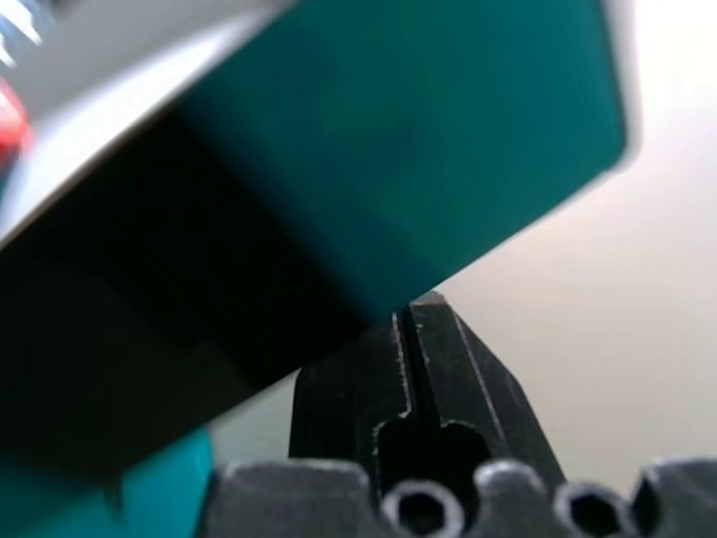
Prompt: Along the optical axis, what's the offset from the surface at 711,516 to the surface at 468,373?
Response: 2.2 centimetres

Prompt: Are the camera and the surface at 262,144 separated by more than 12 centimetres? Reply YES or NO.
Response: NO

Prompt: How far is the surface at 324,161 from where the picture was taken?
Response: 6.2 centimetres

Prompt: how far away is the surface at 328,263 from the camera in this shot
Response: 6.4 centimetres

Prompt: What's the z-distance of the surface at 402,408 from the camera?
Response: 6.2 centimetres

